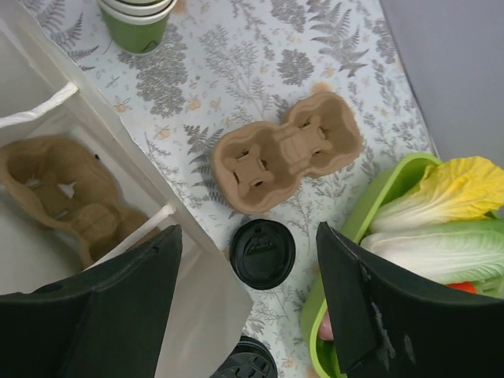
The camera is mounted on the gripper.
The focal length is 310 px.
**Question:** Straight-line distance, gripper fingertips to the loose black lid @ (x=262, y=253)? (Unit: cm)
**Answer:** Close to 27.9 centimetres.

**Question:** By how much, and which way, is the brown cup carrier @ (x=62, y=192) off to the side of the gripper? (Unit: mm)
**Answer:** Approximately 204 millimetres to the left.

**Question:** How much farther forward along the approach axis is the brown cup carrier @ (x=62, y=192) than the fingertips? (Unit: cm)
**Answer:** Looks like 13.1 centimetres.

